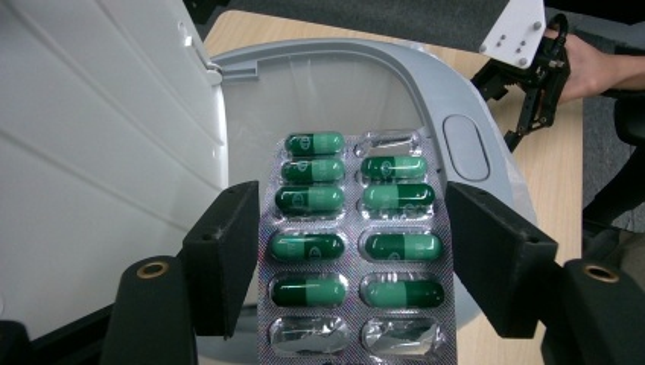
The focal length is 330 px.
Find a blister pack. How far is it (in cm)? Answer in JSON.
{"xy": [356, 297], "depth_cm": 8.1}
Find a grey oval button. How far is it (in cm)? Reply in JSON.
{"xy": [466, 151], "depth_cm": 17.9}
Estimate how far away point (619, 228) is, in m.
0.544
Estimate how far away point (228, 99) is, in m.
0.230
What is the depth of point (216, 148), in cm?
21.3
